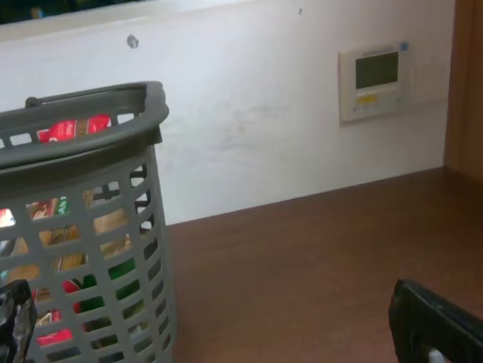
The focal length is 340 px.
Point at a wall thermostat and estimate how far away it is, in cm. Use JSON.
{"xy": [373, 68], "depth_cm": 59.7}
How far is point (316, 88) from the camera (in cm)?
60.4
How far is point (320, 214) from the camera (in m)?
0.611
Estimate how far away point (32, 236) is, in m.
0.233
